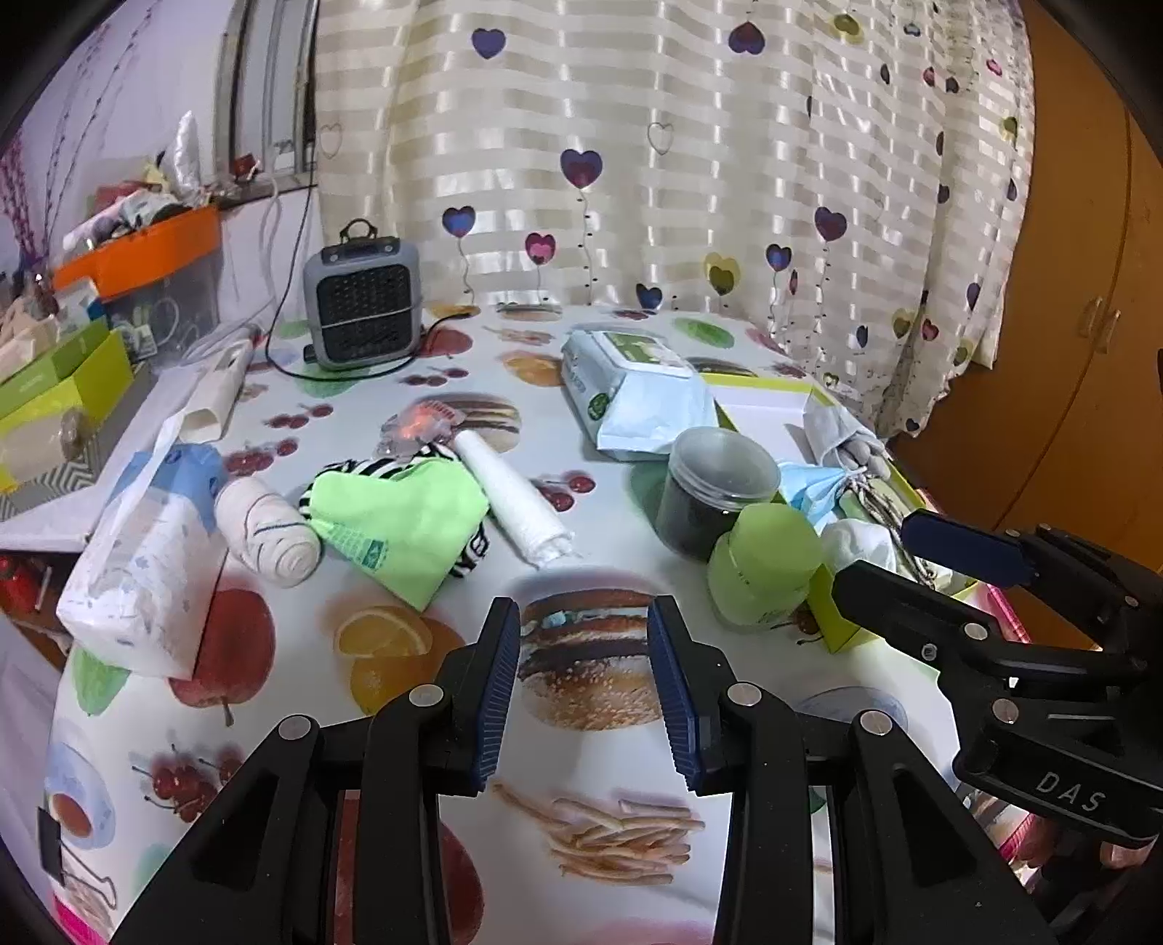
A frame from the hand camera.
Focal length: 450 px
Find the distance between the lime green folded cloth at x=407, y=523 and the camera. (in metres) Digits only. 0.244
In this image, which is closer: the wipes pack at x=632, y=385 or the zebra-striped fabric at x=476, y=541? zebra-striped fabric
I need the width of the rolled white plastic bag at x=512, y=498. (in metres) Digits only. 0.031
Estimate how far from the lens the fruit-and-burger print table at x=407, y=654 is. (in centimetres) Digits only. 20.6
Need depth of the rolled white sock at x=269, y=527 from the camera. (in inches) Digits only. 7.8
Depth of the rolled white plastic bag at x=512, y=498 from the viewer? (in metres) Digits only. 0.255
